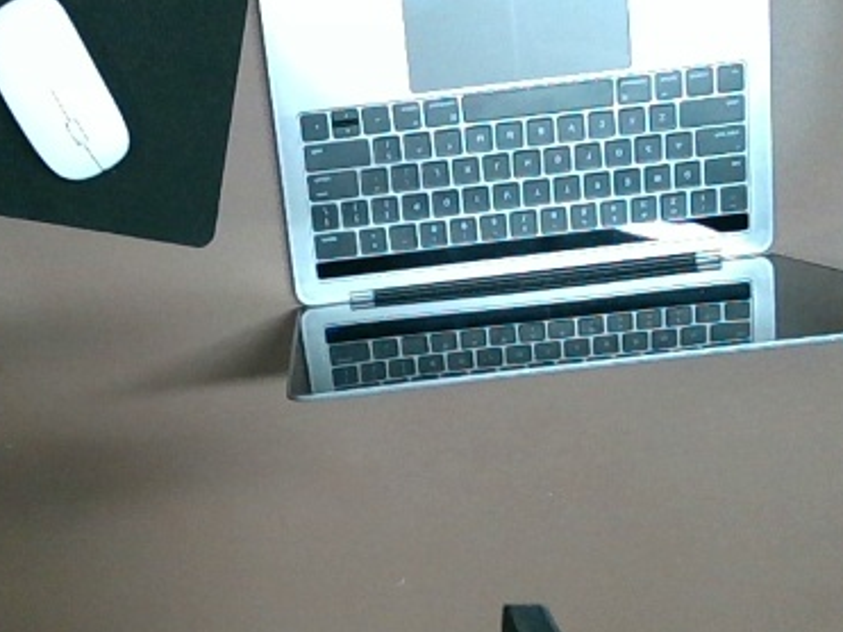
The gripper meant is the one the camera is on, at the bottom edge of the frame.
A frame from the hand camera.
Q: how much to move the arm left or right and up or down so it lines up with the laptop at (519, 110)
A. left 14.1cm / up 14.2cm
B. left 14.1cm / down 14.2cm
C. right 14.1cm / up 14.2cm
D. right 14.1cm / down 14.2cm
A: C
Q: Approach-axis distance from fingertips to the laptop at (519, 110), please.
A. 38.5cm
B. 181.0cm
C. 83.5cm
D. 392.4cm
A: A
